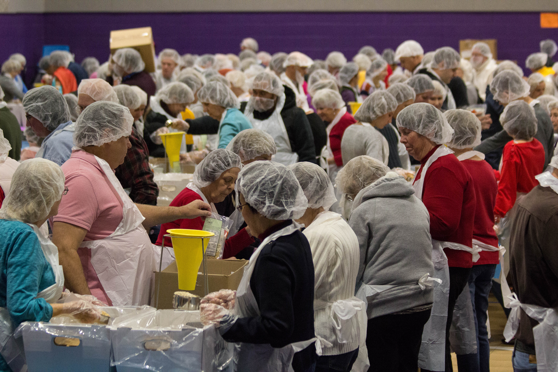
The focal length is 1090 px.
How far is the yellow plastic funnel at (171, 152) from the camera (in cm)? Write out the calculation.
Opposite edges: (172, 132), (177, 172)
Physical size ≈ 33.0 cm
Size in the image = √((177 − 172)² + (172 − 132)²) = 40 px
Depth = focal length × physical size ÷ size in the image = 1090 × 33.0 ÷ 40 = 899.2 cm
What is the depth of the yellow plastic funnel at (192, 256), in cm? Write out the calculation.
Opposite edges: (189, 229), (189, 290)
Physical size ≈ 24.4 cm
Size in the image = 290 − 229 = 61 px
Depth = focal length × physical size ÷ size in the image = 1090 × 24.4 ÷ 61 = 436.0 cm
